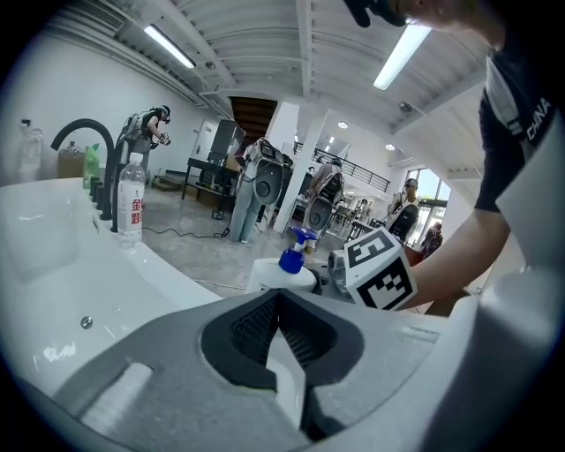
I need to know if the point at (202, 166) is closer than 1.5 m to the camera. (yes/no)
No.
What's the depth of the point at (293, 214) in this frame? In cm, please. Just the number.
276.6
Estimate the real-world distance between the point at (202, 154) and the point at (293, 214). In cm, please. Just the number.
424.9
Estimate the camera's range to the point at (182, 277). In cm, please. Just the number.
24.9
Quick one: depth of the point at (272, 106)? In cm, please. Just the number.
261.4
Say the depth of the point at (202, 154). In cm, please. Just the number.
421.6
